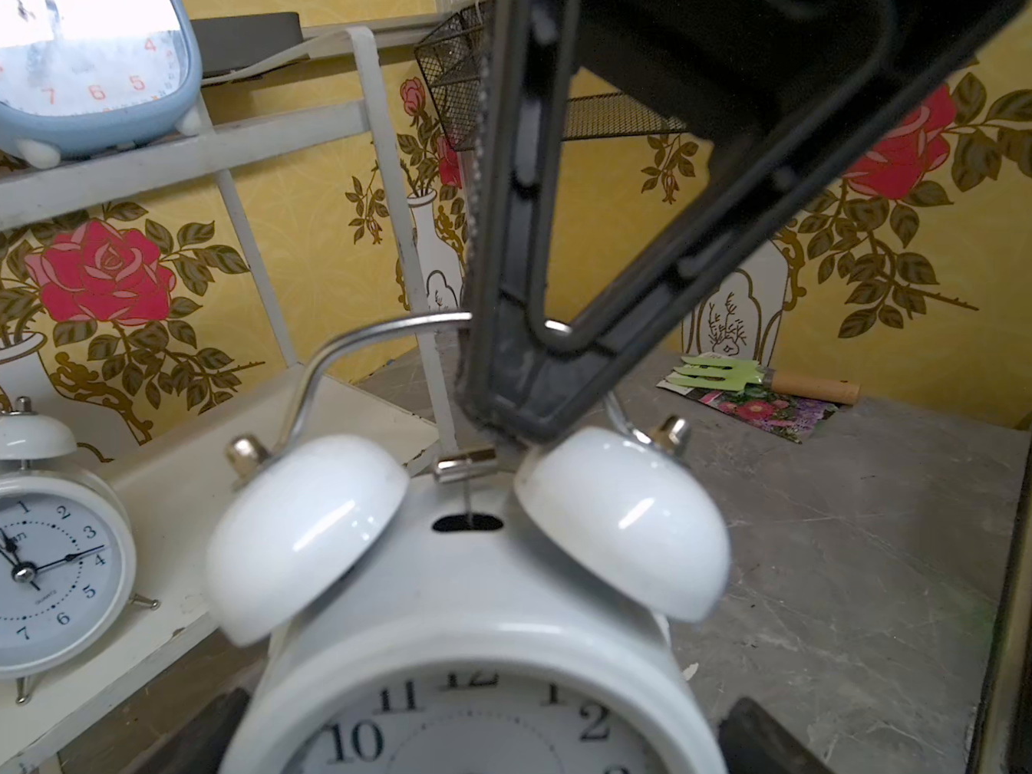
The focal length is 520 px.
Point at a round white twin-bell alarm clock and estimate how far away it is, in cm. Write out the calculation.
Location: (473, 752)
Opposite edges: (217, 614), (711, 608)
Size in the image = sqrt((711 - 217)^2 + (614 - 608)^2) = 494 px
Physical size ≈ 6.7 cm
Depth = focal length * physical size / size in the image = 520 * 6.7 / 494 = 7.1 cm
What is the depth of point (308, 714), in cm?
6.3
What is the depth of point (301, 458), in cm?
7.6
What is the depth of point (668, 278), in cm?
6.9
